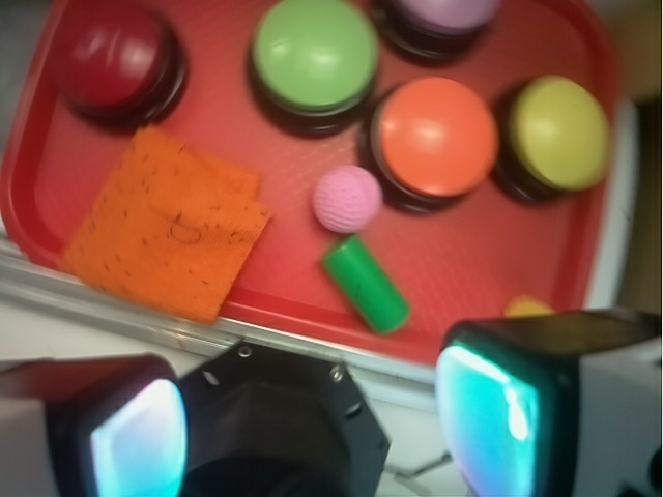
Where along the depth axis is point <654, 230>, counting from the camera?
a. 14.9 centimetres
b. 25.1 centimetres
b

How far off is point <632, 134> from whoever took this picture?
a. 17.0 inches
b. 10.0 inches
b

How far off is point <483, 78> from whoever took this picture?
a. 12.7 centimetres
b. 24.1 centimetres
b

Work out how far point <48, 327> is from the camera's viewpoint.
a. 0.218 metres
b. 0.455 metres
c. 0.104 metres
a

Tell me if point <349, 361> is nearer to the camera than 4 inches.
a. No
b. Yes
a

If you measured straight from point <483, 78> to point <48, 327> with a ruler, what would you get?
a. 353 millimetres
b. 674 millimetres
a

